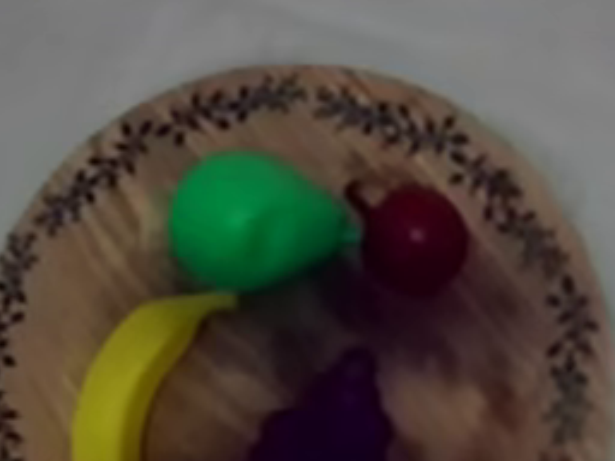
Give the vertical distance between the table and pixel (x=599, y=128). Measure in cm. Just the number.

0.0

